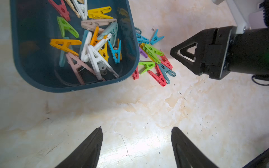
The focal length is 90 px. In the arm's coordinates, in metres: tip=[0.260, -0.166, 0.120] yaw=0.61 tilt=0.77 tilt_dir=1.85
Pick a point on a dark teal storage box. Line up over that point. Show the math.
Dark teal storage box: at (73, 88)
Going straight down, the gripper lands at: (119, 120)
Gap right in the image ≈ -0.072 m
Gap up in the image ≈ 0.048 m
Image right, in the arm's axes = (cos(yaw), sin(yaw)) = (cos(0.61), sin(0.61)) = (0.820, 0.573)
Image up, in the arm's axes = (-sin(yaw), cos(yaw)) = (-0.573, 0.820)
Move = gap right × image right + gap up × image up = -0.072 × (0.820, 0.573) + 0.048 × (-0.573, 0.820) = (-0.087, -0.002) m
New position = tip + move = (0.260, -0.166) + (-0.087, -0.002) = (0.173, -0.168) m
Length of the move = √((-0.087)² + (-0.002)²) = 0.087 m
Lined up before moving (within 0.02 m)? 0.087 ≥ 0.02, so no
